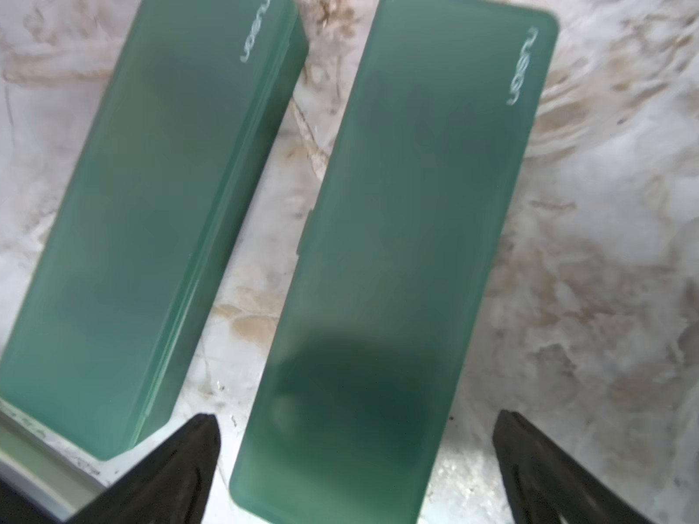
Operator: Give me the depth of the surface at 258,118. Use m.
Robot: Around 0.121 meters
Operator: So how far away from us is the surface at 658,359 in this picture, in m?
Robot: Around 0.112 meters
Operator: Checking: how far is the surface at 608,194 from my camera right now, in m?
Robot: Around 0.119 meters
